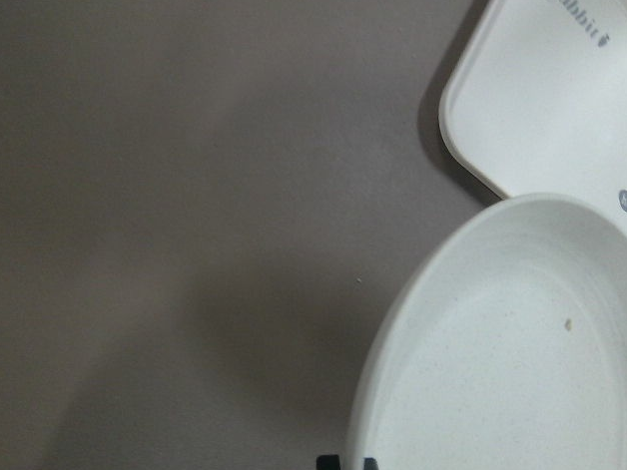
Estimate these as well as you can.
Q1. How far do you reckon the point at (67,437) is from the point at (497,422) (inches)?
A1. ~7.2 inches

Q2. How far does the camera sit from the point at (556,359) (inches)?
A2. Roughly 8.1 inches from the viewpoint.

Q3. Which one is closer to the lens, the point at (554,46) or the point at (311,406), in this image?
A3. That would be the point at (311,406).

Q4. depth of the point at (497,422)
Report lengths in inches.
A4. Its depth is about 7.5 inches.

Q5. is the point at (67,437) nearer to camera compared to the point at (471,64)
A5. yes

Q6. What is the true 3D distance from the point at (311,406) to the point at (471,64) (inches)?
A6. About 9.2 inches, straight-line.

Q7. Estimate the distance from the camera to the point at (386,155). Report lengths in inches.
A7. Around 10.8 inches.

